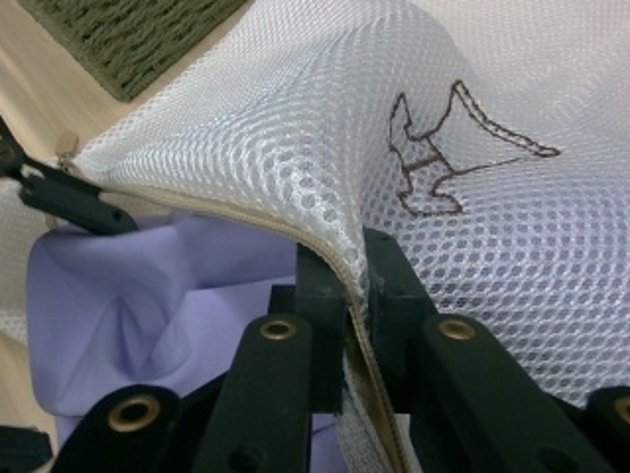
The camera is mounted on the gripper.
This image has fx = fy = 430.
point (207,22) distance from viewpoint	11.4 inches
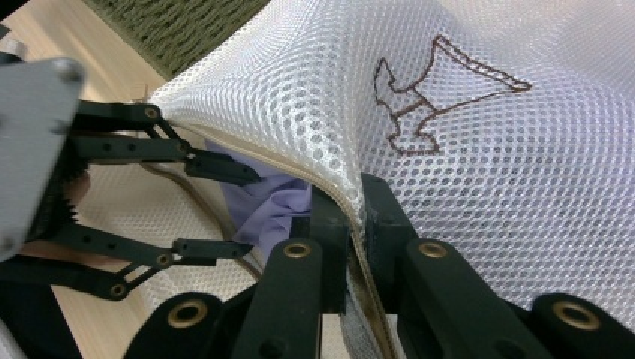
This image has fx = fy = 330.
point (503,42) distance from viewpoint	8.3 inches
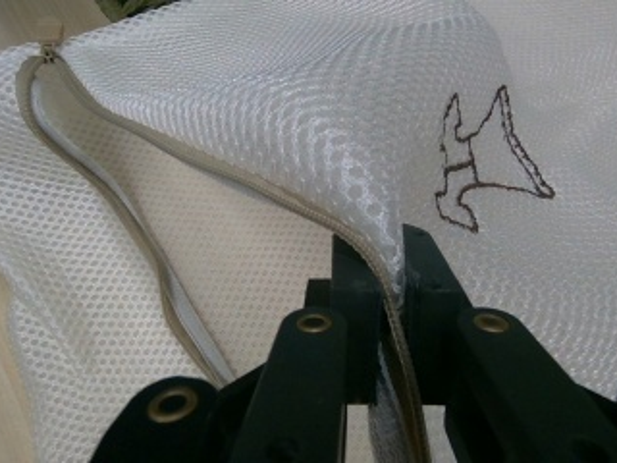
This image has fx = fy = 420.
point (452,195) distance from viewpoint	8.1 inches
